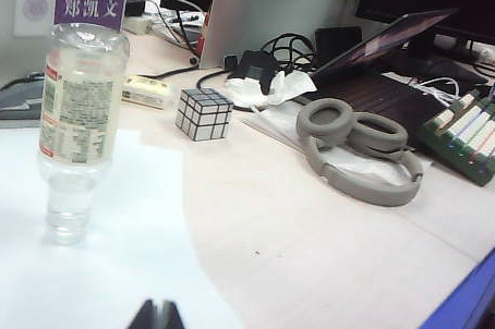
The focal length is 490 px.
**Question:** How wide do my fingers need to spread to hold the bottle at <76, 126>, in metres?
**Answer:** Around 0.062 metres

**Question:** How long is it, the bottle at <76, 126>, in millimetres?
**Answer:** Around 205 millimetres

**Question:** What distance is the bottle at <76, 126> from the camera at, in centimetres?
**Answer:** Around 39.7 centimetres

